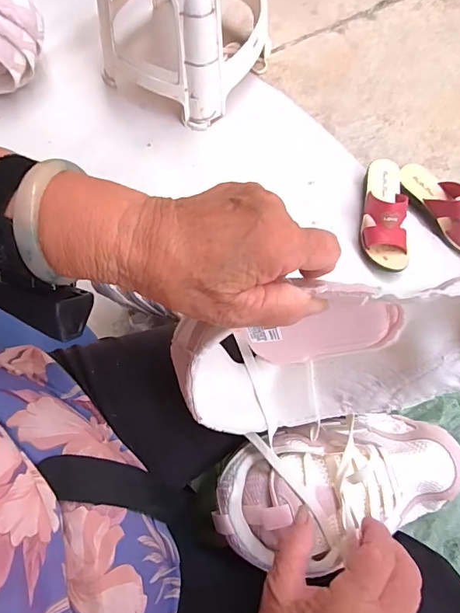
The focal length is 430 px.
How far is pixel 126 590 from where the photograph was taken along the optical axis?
269 mm

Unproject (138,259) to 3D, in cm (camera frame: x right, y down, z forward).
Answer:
(-4.5, -2.2, 21.0)

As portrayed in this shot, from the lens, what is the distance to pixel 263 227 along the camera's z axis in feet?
0.676

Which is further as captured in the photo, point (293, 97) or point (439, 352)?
point (293, 97)

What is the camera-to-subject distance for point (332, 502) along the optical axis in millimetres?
332

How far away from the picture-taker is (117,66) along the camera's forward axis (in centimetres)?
88.3

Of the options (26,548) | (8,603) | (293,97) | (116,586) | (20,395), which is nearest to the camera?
(8,603)

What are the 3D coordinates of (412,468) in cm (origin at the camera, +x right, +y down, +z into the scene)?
(15.3, 13.7, 36.0)

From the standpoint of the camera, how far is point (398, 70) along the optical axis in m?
0.982

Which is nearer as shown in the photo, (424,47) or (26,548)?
(26,548)

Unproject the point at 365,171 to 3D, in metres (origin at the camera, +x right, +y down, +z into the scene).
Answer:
(0.272, -0.269, 0.885)

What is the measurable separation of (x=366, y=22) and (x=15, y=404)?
113.5cm

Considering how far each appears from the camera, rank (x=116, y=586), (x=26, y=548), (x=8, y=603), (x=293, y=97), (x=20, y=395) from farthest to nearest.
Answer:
1. (x=293, y=97)
2. (x=20, y=395)
3. (x=116, y=586)
4. (x=26, y=548)
5. (x=8, y=603)

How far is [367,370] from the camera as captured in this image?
1.060ft

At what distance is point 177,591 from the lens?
0.323 m

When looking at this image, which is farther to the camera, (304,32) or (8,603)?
(304,32)

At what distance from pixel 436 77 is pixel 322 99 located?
0.260 metres

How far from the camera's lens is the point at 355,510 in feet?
1.080

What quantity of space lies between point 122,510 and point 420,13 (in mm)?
1240

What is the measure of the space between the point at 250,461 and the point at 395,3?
1159mm

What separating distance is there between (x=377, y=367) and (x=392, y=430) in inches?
4.83

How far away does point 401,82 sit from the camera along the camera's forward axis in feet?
3.194

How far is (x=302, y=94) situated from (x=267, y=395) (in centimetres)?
81.5
